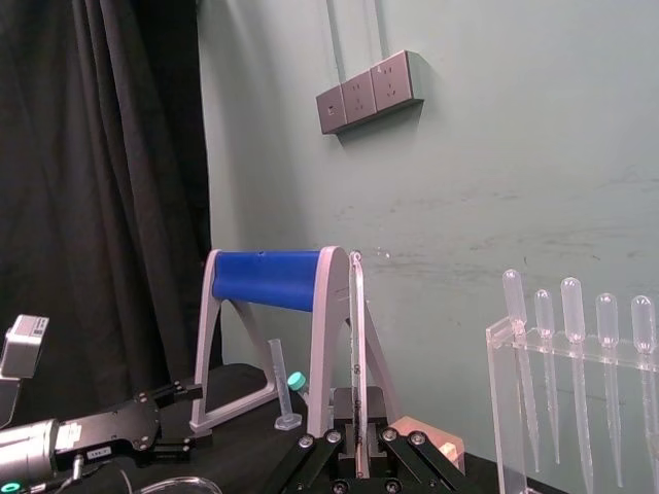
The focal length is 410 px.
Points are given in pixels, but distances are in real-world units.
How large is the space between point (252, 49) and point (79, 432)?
1.052 metres

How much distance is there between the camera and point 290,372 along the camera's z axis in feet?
4.166

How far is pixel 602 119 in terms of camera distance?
54.3cm

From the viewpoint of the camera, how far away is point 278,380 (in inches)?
24.31

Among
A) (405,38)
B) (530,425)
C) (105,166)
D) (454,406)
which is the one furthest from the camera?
(105,166)

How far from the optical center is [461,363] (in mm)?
786

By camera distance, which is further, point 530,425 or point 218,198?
point 218,198

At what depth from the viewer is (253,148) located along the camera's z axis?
4.029 feet

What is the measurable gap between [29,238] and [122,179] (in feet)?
1.062

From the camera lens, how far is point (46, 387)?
1101 mm

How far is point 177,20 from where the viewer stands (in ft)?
4.077

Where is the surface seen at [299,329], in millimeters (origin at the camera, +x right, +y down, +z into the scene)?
(-101, 224, 1191)

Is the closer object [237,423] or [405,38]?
[237,423]

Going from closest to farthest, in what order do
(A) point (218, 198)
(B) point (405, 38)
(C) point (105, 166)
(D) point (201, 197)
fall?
1. (B) point (405, 38)
2. (C) point (105, 166)
3. (D) point (201, 197)
4. (A) point (218, 198)

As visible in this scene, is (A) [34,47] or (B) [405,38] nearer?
(B) [405,38]

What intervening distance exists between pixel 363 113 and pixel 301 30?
0.331 meters

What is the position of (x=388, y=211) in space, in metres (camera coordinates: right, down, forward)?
(0.118, -0.090, 0.867)

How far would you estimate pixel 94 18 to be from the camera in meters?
0.974

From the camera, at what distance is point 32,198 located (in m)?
1.072

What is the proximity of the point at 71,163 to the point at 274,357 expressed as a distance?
35.22 inches

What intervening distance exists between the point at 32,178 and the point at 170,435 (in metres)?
0.855

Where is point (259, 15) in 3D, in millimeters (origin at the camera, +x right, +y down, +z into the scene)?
(-198, -642, 1086)

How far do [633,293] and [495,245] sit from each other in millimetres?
207
